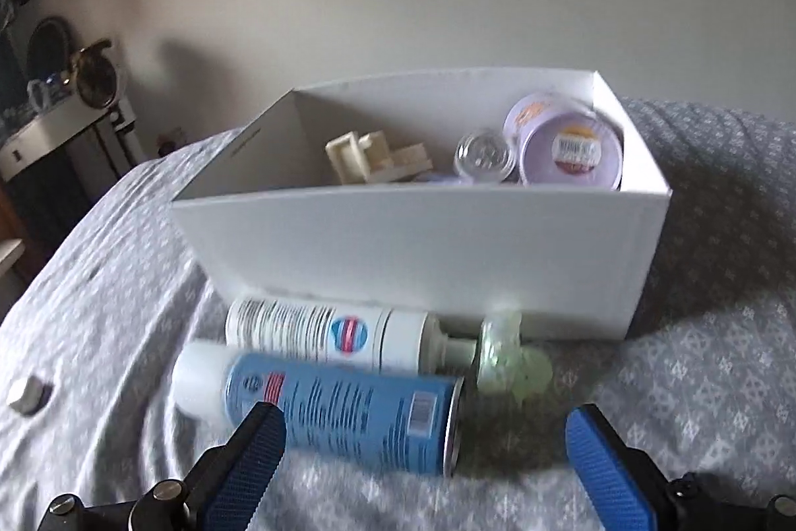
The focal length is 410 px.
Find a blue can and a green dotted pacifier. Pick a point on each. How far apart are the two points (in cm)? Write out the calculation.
Blue can: at (353, 412), depth: about 18.1 cm
Green dotted pacifier: at (508, 362), depth: about 20.7 cm
Offset across the image: about 7.9 cm
Depth offset = 20.7 - 18.1 = 2.6 cm
Distance = sqrt(offset across the image^2 + depth offset^2) = sqrt(7.9^2 + 2.6^2) = 8.3 cm
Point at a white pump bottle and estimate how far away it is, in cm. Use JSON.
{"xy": [335, 332], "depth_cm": 22.6}
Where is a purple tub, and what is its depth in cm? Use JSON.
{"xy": [568, 149], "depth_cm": 24.0}
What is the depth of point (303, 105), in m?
0.36
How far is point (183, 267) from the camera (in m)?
0.35
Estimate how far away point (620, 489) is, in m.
0.08
